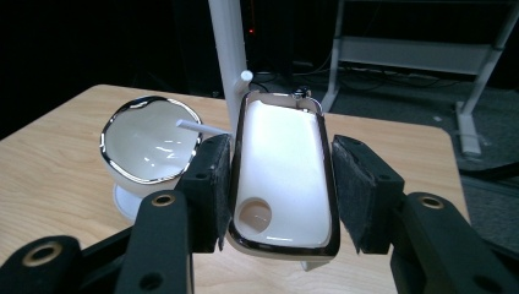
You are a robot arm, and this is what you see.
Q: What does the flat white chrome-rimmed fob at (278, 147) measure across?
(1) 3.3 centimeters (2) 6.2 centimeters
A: (1) 3.3 centimeters
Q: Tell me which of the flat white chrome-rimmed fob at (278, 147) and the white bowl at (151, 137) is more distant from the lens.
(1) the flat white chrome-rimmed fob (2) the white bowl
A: (2) the white bowl
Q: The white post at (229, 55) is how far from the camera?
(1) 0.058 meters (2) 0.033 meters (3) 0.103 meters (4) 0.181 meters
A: (4) 0.181 meters
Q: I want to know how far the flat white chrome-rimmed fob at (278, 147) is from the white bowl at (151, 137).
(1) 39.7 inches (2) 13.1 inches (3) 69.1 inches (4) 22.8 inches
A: (2) 13.1 inches
